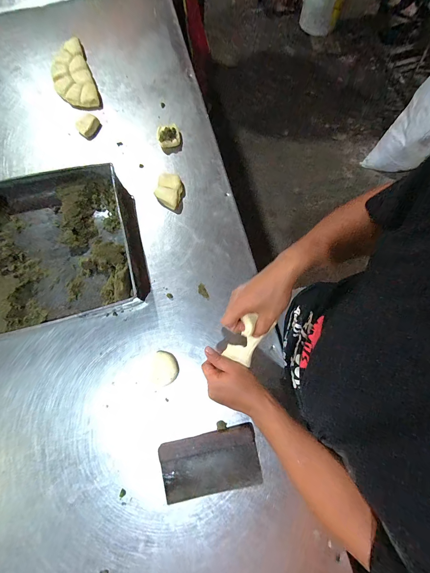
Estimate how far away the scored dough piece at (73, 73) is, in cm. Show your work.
Opposite edges: (70, 38), (95, 109)
Physical size ≈ 21.3 cm
Size in pixels = √((95 - 70)² + (109 - 38)²) = 75 px
Focal length ≈ 260 px
Distance = focal length · physical size / size in pixels = 260 · 21.3 / 75 = 73.8 cm
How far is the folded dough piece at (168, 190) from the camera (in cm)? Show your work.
Opposite edges: (171, 173), (171, 211)
Physical size ≈ 9.6 cm
Size in pixels = 211 - 173 = 38 px
Distance = focal length · physical size / size in pixels = 260 · 9.6 / 38 = 65.7 cm
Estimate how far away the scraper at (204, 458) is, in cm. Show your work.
Opposite edges: (162, 473), (258, 452)
Physical size ≈ 20.0 cm
Size in pixels = √((258 - 162)² + (473 - 452)²) = 98 px
Distance = focal length · physical size / size in pixels = 260 · 20.0 / 98 = 53.1 cm
